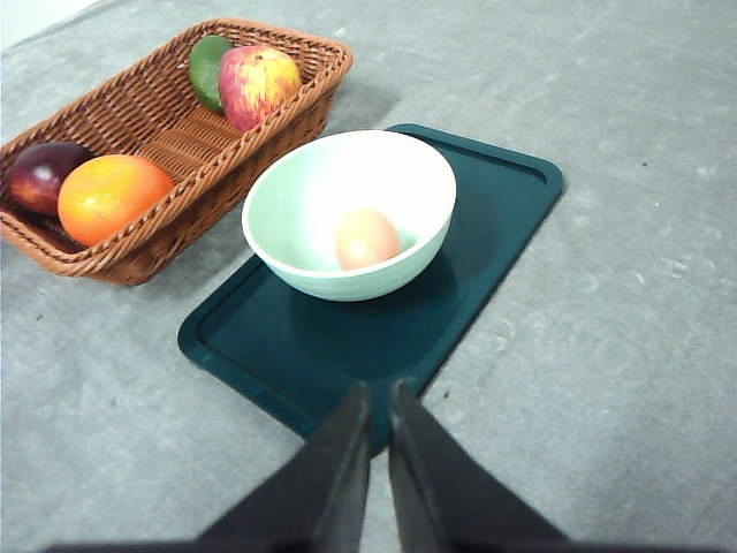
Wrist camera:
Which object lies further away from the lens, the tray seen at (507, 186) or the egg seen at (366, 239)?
The tray.

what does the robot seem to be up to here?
it looks like it's sorting or moving food items between containers on the table.

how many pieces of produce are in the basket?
there are four in the basket.

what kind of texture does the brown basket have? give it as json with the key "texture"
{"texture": "woven"}

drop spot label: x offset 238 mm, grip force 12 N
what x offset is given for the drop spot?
the x offset is 238 mm.

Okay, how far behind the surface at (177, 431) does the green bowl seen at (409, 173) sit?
Around 5.2 cm.

